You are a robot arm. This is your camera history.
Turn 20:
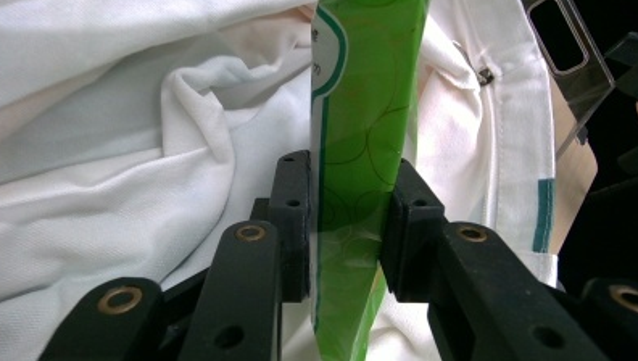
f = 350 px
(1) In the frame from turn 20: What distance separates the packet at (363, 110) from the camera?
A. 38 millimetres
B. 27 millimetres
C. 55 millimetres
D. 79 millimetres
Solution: D.
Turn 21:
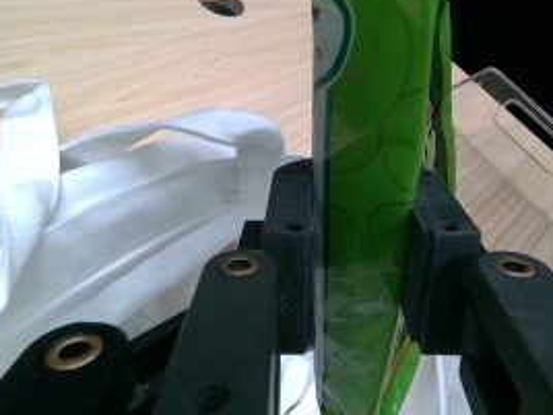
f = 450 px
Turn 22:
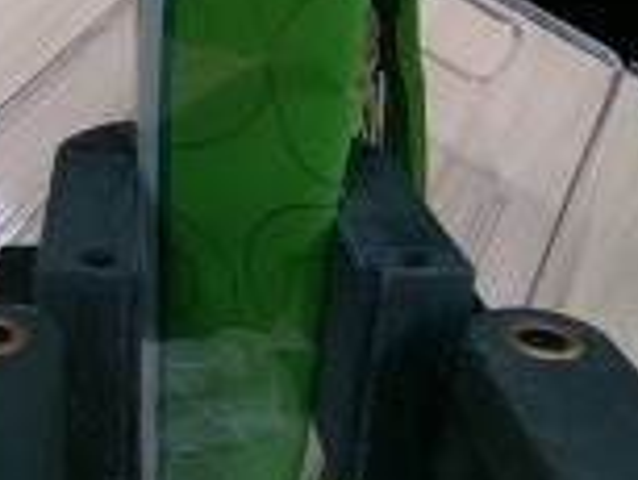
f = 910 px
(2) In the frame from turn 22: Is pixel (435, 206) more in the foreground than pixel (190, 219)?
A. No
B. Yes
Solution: A.
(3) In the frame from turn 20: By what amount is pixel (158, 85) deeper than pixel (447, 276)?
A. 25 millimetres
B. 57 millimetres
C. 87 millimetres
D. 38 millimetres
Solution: C.
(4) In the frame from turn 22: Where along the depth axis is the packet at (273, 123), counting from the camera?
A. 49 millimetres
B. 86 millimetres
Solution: B.
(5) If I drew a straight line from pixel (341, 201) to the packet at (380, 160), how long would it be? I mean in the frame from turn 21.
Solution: 12 millimetres
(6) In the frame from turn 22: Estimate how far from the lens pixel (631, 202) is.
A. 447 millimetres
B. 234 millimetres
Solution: A.
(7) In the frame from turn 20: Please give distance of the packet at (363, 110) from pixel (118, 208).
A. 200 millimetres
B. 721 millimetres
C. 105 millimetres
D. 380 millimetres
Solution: C.
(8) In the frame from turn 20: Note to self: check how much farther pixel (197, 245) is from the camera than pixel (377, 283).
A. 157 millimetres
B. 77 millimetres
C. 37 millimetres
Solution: C.
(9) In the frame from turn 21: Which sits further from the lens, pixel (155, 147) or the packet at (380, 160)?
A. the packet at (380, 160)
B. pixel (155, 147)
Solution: B.
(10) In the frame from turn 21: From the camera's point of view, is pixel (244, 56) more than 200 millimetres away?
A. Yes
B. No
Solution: A.
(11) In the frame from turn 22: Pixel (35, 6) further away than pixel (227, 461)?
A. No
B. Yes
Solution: B.
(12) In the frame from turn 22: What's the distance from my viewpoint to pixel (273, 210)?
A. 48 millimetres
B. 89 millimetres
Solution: B.
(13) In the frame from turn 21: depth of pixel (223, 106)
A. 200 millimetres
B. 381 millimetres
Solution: B.
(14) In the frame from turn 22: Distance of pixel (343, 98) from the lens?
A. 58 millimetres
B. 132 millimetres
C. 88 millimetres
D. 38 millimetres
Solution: C.
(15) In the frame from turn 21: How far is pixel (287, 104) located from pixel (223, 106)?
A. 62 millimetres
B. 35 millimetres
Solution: A.
